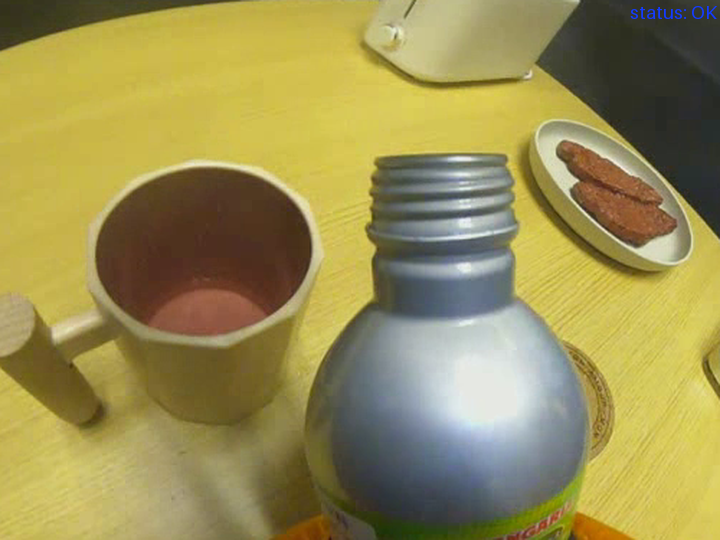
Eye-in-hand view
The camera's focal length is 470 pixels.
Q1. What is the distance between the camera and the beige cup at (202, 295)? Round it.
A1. 23 cm.

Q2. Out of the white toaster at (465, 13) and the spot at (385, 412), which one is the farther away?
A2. The white toaster at (465, 13).

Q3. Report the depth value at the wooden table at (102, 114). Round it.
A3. 34 cm.

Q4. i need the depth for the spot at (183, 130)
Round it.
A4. 33 cm.

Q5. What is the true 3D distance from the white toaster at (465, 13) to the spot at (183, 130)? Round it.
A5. 27 cm.

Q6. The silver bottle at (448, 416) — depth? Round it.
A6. 7 cm.

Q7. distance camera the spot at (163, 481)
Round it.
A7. 18 cm.

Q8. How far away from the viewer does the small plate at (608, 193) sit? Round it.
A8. 38 cm.

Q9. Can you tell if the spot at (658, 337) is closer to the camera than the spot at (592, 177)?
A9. Yes.

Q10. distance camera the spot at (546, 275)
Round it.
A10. 32 cm.

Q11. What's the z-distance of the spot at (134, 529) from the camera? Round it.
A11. 16 cm.

